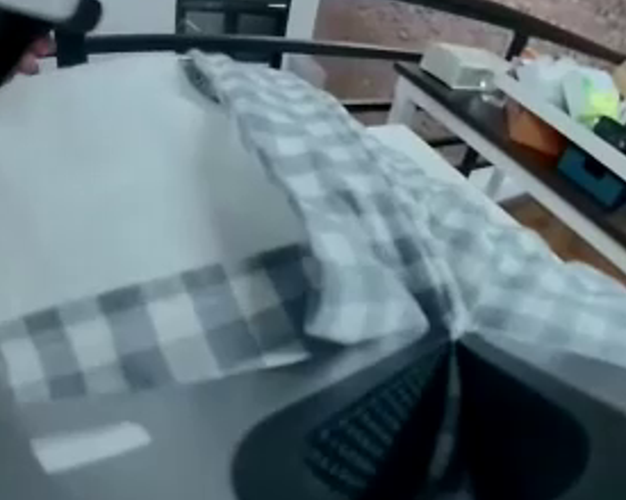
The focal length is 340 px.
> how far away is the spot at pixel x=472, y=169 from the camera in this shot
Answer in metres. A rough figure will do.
From the lens, the spot at pixel x=472, y=169 is about 1.47 metres away.
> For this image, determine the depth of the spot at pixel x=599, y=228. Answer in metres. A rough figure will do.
Looking through the camera, the spot at pixel x=599, y=228 is about 0.45 metres away.
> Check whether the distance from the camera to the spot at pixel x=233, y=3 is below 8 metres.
Yes.
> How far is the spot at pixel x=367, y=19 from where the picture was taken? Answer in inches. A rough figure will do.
The spot at pixel x=367, y=19 lies at roughly 170 inches from the camera.
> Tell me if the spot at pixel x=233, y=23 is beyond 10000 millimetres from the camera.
No.
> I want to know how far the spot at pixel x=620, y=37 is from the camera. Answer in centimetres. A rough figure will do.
Looking through the camera, the spot at pixel x=620, y=37 is about 148 centimetres away.
